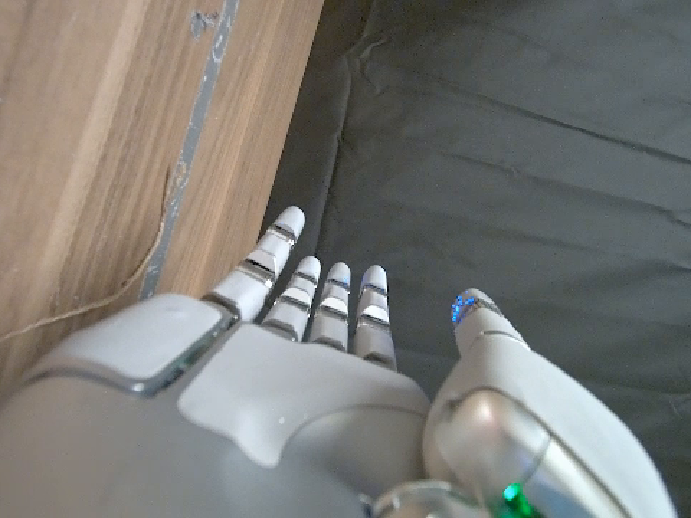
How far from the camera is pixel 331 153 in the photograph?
0.495 meters

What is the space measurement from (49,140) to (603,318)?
0.690m

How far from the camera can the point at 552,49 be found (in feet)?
1.714

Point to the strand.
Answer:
[51,320]

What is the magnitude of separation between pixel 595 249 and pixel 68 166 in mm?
656

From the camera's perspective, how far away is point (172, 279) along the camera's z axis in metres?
0.247

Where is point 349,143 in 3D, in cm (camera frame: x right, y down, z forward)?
(0.6, -16.4, 49.7)

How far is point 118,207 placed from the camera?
6.68 inches

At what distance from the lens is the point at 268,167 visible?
441mm

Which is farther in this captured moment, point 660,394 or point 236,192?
point 660,394

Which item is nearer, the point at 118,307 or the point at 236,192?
the point at 118,307

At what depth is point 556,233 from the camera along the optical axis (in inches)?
20.44

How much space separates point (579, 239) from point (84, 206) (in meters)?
0.627

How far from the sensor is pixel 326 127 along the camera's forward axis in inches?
19.57

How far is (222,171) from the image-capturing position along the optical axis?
291 millimetres

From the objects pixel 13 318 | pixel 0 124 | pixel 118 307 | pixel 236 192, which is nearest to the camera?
pixel 0 124

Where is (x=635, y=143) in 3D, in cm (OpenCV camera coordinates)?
(48.0, -17.7, 52.9)

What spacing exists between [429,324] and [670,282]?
42.2cm
